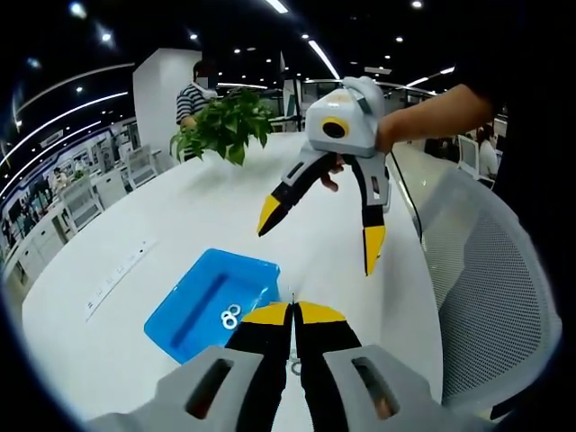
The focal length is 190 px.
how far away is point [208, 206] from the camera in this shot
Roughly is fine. 51cm
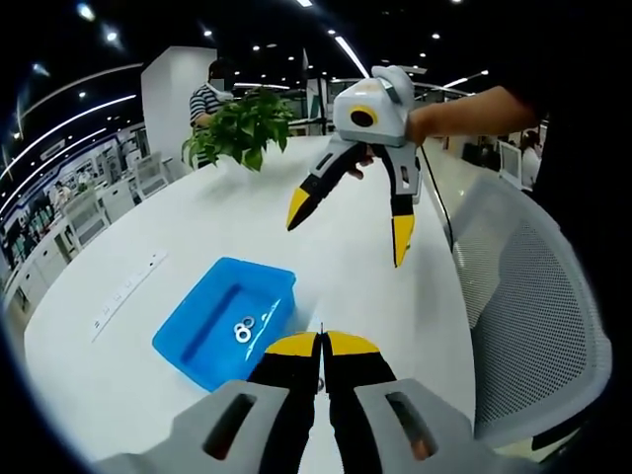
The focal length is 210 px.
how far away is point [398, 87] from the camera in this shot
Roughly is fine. 15cm
